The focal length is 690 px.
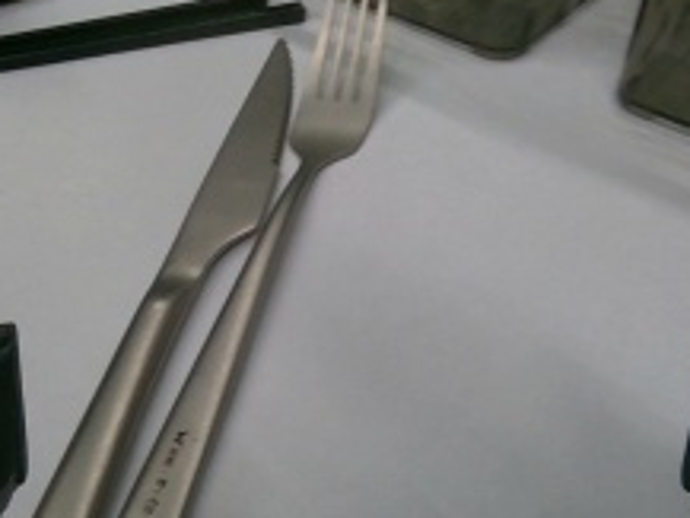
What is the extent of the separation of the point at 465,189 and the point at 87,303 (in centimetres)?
10.5

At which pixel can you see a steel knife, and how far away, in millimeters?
(157, 303), 169 millimeters

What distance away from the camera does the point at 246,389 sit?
0.507 feet

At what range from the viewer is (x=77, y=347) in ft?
0.54

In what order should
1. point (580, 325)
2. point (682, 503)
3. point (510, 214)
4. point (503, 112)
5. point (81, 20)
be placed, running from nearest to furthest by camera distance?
point (682, 503), point (580, 325), point (510, 214), point (503, 112), point (81, 20)

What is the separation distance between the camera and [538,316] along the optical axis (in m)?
0.16

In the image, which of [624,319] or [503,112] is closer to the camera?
[624,319]

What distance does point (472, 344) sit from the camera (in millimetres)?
159

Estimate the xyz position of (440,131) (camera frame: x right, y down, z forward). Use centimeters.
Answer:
(2.7, -3.7, 20.9)

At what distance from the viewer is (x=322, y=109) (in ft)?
0.71

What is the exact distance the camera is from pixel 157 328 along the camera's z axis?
0.538ft

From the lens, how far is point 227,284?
175 millimetres

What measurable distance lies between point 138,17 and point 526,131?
15.3 cm

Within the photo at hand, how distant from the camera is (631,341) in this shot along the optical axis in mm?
157

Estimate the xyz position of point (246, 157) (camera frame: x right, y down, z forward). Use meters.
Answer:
(-0.030, -0.030, 0.204)

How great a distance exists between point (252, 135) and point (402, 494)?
0.12 m

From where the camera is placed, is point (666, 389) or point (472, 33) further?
point (472, 33)

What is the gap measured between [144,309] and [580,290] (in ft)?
0.34
